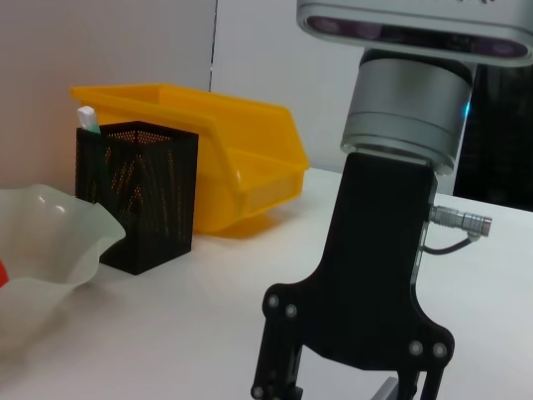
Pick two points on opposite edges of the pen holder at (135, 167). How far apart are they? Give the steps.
Physical size ≈ 9.6 cm
Edges: (77, 196), (195, 199)
Size in pixels = sqrt((195 - 77)^2 + (199 - 196)^2) = 118 px
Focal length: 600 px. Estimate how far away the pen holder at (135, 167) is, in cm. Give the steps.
Depth = focal length * physical size / size in pixels = 600 * 9.6 / 118 = 48.8 cm
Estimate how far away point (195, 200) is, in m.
0.58
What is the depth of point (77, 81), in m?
0.69
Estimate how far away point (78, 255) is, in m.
0.44
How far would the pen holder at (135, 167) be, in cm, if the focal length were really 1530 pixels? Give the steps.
Depth = focal length * physical size / size in pixels = 1530 * 9.6 / 118 = 124.5 cm
